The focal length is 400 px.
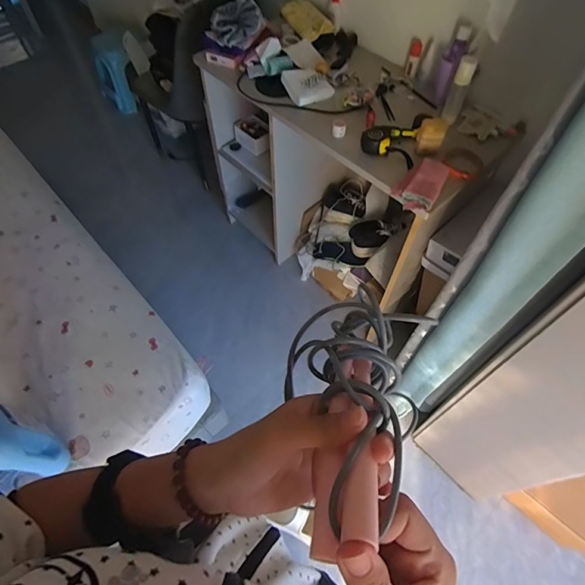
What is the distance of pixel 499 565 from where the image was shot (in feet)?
3.818

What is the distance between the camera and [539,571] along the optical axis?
1.145 metres

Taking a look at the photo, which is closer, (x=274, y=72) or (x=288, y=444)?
(x=288, y=444)

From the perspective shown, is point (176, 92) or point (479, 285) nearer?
point (479, 285)

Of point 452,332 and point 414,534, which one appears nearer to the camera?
point 414,534

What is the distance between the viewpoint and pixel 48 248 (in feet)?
3.777

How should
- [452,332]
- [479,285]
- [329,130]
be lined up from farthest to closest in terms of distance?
1. [329,130]
2. [452,332]
3. [479,285]

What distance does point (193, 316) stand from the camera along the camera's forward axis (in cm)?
159.3

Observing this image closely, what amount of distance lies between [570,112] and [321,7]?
99.4 cm

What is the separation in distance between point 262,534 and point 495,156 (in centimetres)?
97.1

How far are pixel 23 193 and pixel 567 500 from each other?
75.18 inches

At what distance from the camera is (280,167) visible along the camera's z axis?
1.299 meters

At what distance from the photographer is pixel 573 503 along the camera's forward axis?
114.6cm

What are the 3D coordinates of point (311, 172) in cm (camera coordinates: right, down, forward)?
(6.6, -42.3, 139.7)

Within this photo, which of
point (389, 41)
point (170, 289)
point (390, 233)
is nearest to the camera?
point (389, 41)

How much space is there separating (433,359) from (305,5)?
1.103 m

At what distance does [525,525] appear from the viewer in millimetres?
1193

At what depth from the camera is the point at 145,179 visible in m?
2.056

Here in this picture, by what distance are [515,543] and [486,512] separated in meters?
0.106

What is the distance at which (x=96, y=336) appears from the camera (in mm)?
1029

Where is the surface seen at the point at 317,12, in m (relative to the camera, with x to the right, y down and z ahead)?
(0.073, -0.829, 1.171)

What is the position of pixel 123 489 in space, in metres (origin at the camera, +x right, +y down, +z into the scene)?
(-0.126, 0.146, 0.294)

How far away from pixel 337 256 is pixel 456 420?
69.1cm
